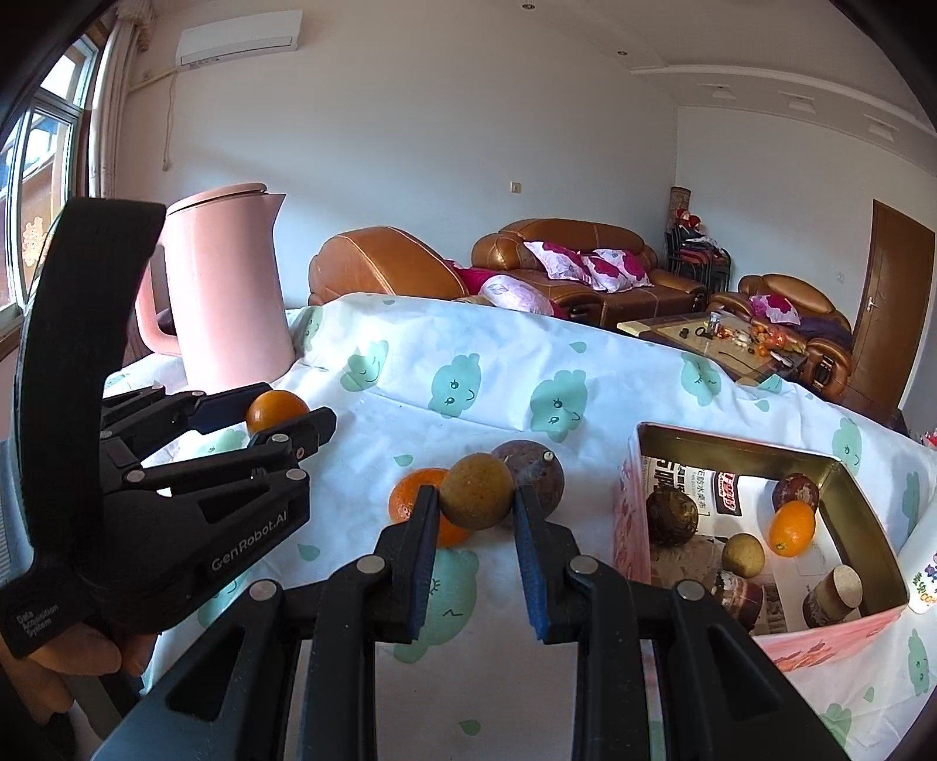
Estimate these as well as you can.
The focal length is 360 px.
A time-of-flight sensor at the camera times light round trips. Which gives the longer round trip: the yellow-brown round fruit near column 476, row 490 or the pink jug?
[a] the pink jug [b] the yellow-brown round fruit
a
Suppose the picture is drawn on a screen starting at its bottom row. Which shows up first, the yellow-brown round fruit near column 476, row 490 or the pink jug?
[a] the pink jug [b] the yellow-brown round fruit
b
Looking from the camera, where would a wedge on the yellow-brown round fruit near column 476, row 490 stop it from drifting sideways into the pink jug, right or left?
[a] right [b] left
b
If someone said the yellow-brown round fruit near column 476, row 490 is to the right of the pink jug in this photo, would they be right?
[a] yes [b] no
a
